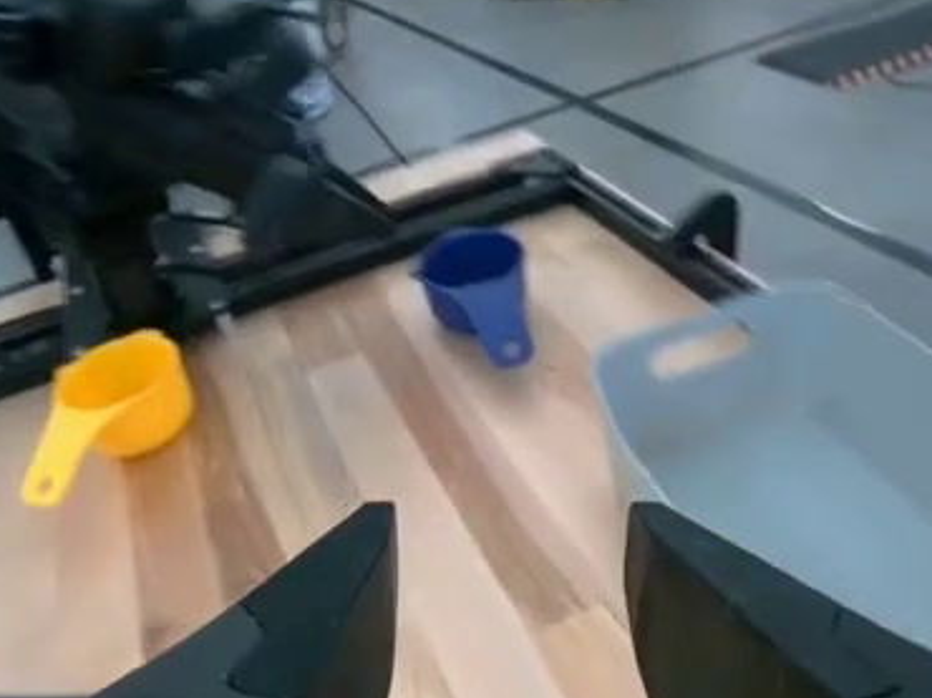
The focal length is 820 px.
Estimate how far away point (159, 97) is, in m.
0.452
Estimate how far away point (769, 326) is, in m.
0.427
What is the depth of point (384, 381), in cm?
55.1
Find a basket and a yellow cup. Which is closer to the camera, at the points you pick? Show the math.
Basket: pixel (827, 444), depth: about 43.6 cm
Yellow cup: pixel (122, 394), depth: about 54.4 cm
Depths: 43.6 < 54.4
Closer to the camera: basket
